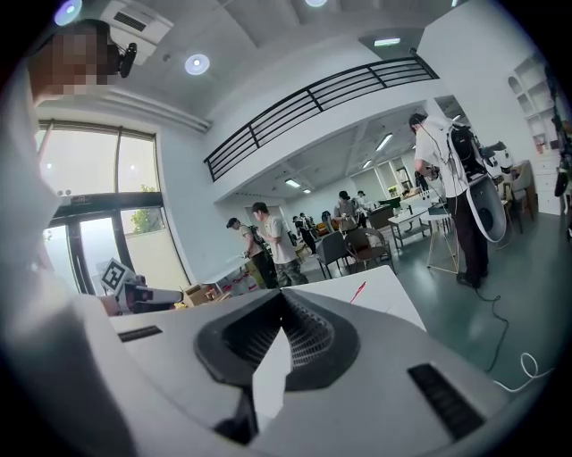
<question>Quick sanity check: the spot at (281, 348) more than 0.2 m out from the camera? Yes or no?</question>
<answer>Yes</answer>
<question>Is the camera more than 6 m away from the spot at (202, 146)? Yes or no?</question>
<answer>No</answer>
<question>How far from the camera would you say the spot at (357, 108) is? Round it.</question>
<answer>The depth of the spot at (357, 108) is 1.8 m.</answer>
